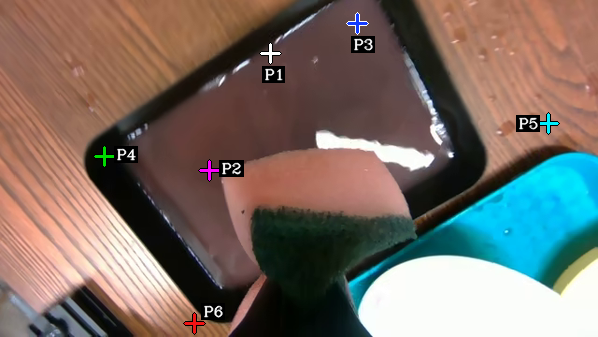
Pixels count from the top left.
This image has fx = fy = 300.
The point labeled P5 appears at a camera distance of 27.1 cm.
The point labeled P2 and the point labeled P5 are 30.7 cm apart.
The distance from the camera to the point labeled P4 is 24.5 cm.
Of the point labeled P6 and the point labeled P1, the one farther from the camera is the point labeled P6.
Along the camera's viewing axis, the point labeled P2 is 26.9 cm out.
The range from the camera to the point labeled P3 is 24.6 cm.
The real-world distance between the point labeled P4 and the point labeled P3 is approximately 23.3 cm.
